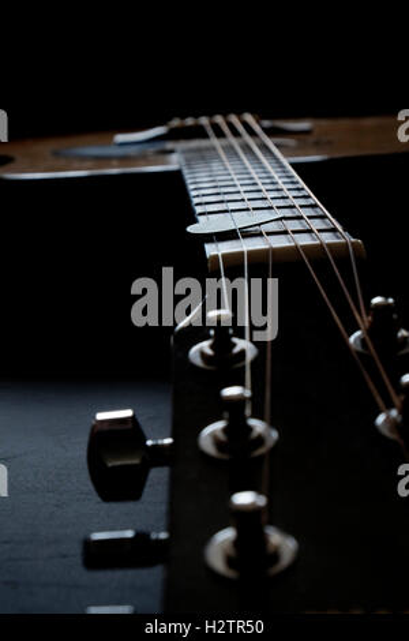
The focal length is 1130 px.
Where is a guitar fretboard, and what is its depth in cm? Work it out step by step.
Position in the image: (256, 198)
Opposite edges: (179, 157), (363, 254)
Apparent size = sqrt((363 - 179)^2 + (254 - 157)^2) = 208 px
True size: about 7.2 cm
Distance = focal length * true size / apparent size = 1130 * 7.2 / 208 = 39.1 cm
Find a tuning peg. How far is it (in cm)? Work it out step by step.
Position in the image: (123, 456)
Opposite edges: (123, 411), (123, 499)
Apparent size = 499 - 411 = 88 px
True size: about 1.8 cm
Distance = focal length * true size / apparent size = 1130 * 1.8 / 88 = 23.1 cm
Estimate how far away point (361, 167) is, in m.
0.468
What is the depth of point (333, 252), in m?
0.316
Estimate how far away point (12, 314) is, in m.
0.491
